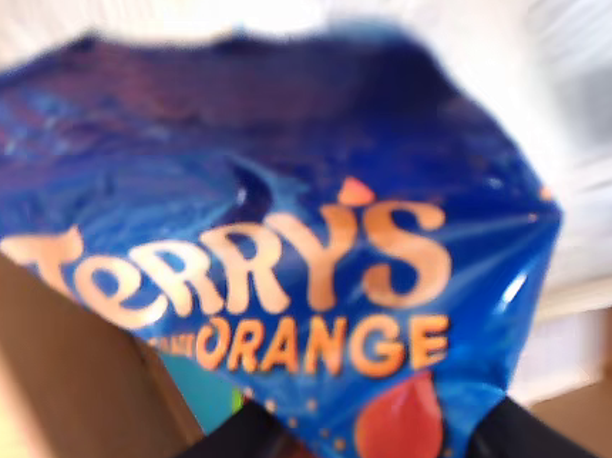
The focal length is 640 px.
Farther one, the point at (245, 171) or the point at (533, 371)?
point at (533, 371)
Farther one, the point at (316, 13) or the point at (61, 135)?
point at (316, 13)
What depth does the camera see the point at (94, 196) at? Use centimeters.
9.1
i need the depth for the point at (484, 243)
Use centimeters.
8.1
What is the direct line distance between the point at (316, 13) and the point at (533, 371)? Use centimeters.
12.6
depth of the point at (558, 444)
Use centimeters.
8.9
